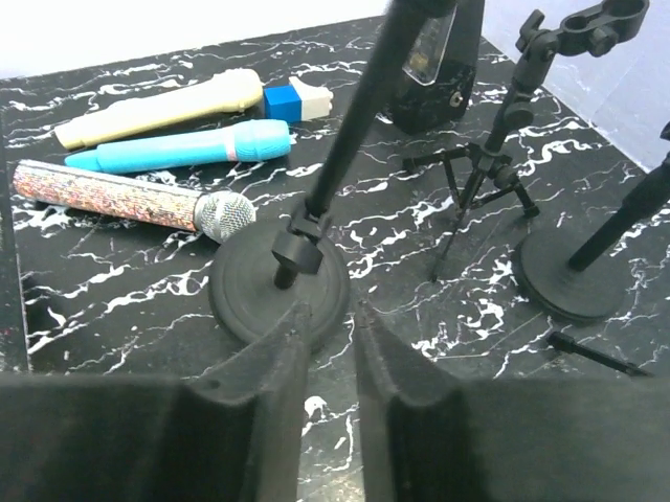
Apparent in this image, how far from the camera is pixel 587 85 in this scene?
560 mm

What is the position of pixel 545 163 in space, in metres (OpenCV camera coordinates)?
(0.267, -0.116, 0.517)

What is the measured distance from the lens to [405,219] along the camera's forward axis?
1.461ft

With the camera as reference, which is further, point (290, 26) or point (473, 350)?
point (290, 26)

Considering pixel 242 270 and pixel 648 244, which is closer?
pixel 242 270

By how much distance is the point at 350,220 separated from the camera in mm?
438

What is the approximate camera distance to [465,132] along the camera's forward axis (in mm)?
538

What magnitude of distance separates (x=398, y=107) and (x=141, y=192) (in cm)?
32.5

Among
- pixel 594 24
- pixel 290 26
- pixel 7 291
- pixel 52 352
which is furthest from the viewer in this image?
pixel 290 26

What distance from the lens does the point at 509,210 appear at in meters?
0.465

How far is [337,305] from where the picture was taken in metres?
0.331

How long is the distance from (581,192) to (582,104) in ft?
0.553

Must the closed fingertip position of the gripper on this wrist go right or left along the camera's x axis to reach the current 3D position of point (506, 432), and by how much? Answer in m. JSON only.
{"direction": "right", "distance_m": 0.017}

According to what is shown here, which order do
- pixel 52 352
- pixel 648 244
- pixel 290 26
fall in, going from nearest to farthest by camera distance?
pixel 52 352
pixel 648 244
pixel 290 26

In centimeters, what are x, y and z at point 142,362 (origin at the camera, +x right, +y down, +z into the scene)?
(-15.9, 8.8, 33.6)

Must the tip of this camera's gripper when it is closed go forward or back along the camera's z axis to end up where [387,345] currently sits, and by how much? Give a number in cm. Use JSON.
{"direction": "back", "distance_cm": 4.9}

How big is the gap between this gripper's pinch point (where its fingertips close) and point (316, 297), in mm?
178

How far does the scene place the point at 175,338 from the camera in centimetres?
35.0

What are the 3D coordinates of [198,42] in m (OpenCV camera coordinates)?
(-0.204, -0.316, 0.604)

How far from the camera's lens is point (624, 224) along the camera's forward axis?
33.7cm

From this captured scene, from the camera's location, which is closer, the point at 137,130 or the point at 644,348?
the point at 644,348

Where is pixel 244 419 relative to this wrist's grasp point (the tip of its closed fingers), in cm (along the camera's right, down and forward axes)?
(-1.3, 0.6, -8.6)

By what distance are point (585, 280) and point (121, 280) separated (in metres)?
0.440

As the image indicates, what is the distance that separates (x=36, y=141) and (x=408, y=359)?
1.776 ft

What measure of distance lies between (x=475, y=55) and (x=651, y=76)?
0.216 meters

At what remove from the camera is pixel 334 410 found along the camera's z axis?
327 millimetres

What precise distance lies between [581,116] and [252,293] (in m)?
0.541
